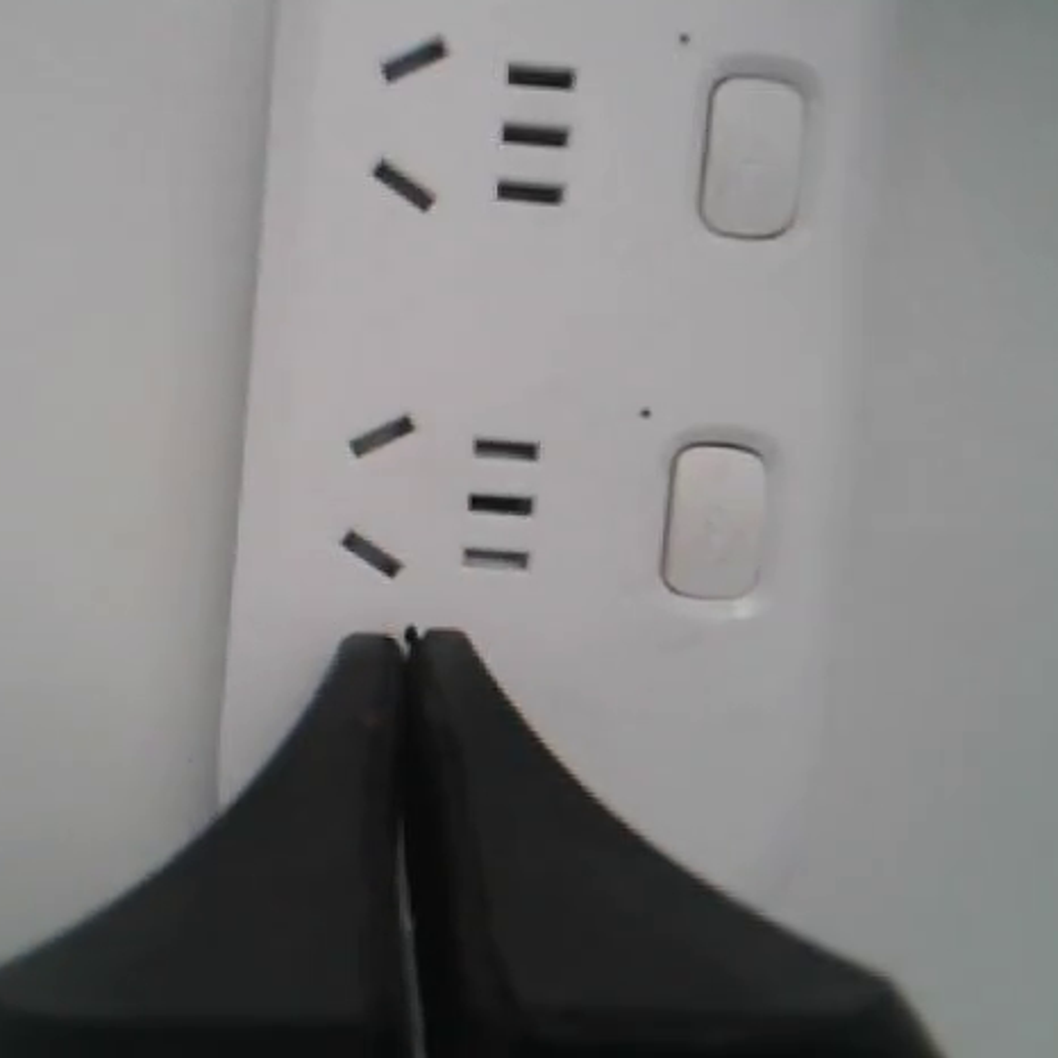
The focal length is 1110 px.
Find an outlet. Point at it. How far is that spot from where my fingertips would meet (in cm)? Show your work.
Where the fingertips would meet: pixel (410, 760), depth ~ 12.0 cm
Outlet: pixel (568, 196), depth ~ 13.1 cm
Forward = object depth - fingertip depth = 13.1 - 12.0 = 1.1 cm
Right of the fingertips ~ 1.9 cm
Down from the fingertips ~ -6.3 cm
Distance = sqrt(forward**2 + right**2 + down**2) = sqrt(1.1**2 + 1.9**2 + (-6.3)**2) = 6.7 cm
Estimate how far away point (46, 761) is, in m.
0.153
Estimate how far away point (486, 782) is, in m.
0.085
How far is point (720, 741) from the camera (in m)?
0.136
